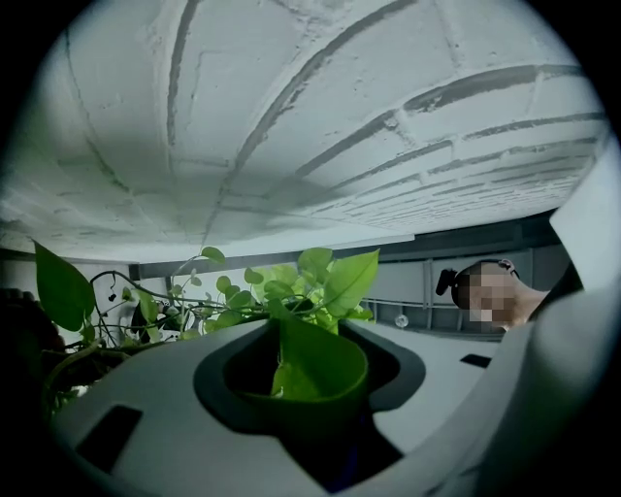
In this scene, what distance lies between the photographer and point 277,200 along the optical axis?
0.783ft

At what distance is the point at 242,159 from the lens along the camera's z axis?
12.2cm

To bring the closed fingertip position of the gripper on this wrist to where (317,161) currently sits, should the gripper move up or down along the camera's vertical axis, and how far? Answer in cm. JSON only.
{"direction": "up", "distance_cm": 14.5}

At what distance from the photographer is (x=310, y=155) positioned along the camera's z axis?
132 millimetres

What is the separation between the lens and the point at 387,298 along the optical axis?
1.96 metres

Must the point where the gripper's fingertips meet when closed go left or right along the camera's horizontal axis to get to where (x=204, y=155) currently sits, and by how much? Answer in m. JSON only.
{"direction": "left", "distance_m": 0.102}

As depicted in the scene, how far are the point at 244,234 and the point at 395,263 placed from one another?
6.732ft

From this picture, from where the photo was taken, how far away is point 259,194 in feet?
0.68

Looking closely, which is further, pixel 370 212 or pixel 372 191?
pixel 370 212

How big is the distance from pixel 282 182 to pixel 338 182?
0.252ft

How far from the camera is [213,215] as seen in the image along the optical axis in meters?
0.26

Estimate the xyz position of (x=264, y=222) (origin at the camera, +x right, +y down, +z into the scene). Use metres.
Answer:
(-0.114, -0.064, 0.366)

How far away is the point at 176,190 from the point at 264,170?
12.1 centimetres

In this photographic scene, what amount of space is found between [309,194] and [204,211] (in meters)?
0.19

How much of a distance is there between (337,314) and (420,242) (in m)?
2.15

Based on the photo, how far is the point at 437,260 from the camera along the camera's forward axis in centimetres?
151.1

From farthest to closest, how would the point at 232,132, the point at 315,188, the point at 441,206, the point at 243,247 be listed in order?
the point at 243,247, the point at 441,206, the point at 315,188, the point at 232,132

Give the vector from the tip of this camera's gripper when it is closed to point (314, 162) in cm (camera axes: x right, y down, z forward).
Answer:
(-0.1, -14.5, 3.5)

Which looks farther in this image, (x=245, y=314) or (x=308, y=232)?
(x=308, y=232)

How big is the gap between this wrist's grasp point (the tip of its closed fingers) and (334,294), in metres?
0.30

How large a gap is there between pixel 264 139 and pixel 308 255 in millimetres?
457

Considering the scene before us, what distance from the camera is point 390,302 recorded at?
1926 millimetres

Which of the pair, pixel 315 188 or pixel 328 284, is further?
pixel 328 284

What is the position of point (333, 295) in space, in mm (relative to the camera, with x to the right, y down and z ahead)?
(70, 135, 397)

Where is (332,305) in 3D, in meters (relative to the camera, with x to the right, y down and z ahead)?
(0.066, 0.159, 0.385)

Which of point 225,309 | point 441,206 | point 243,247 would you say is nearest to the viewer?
point 441,206

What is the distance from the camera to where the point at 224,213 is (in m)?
0.26
